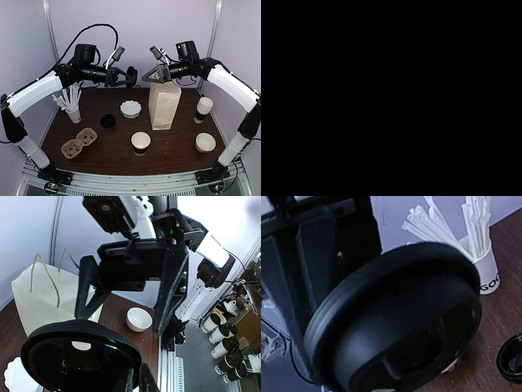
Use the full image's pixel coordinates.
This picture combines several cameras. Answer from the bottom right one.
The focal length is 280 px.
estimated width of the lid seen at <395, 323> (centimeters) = 8
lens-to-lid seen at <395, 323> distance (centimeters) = 9
